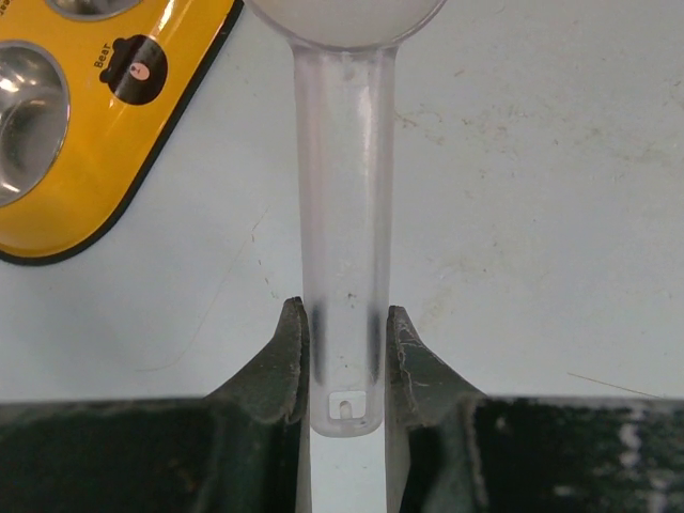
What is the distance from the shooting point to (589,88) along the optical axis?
0.299 meters

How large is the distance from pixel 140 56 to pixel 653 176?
0.374 meters

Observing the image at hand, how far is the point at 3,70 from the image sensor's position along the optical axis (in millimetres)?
399

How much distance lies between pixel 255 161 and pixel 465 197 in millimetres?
162

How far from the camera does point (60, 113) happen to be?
1.336 feet

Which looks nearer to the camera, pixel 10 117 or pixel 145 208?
pixel 145 208

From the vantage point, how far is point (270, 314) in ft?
1.117

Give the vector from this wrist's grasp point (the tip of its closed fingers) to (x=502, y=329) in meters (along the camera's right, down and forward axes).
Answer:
(0.100, 0.030, 0.145)

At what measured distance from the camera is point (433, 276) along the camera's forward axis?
0.312 meters

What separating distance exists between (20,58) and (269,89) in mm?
212

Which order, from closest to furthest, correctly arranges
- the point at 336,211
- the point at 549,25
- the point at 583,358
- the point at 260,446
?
1. the point at 260,446
2. the point at 336,211
3. the point at 583,358
4. the point at 549,25

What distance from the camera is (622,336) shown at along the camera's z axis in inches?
10.80

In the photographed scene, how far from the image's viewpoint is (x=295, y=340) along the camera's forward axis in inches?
4.24

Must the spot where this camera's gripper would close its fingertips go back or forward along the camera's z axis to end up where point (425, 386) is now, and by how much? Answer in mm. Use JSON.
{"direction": "back", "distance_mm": 69}

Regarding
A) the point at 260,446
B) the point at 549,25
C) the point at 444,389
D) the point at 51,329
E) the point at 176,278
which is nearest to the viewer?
the point at 260,446

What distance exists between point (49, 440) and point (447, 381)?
0.065 meters

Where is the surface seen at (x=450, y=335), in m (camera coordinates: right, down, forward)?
(0.073, 0.052, 0.303)

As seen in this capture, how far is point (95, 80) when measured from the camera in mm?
357

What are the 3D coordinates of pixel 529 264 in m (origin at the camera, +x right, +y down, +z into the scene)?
(0.123, 0.005, 0.295)

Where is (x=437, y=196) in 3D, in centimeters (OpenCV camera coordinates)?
(6.7, -4.2, 31.8)

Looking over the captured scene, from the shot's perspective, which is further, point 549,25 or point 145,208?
point 145,208

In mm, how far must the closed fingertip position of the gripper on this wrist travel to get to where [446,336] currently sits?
171

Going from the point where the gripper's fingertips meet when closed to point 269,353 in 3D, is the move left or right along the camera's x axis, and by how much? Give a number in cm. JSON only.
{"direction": "left", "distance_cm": 2.0}

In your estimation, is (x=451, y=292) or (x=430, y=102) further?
(x=430, y=102)

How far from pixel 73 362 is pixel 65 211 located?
0.403 feet

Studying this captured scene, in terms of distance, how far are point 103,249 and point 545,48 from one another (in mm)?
375

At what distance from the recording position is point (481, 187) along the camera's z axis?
0.310 metres
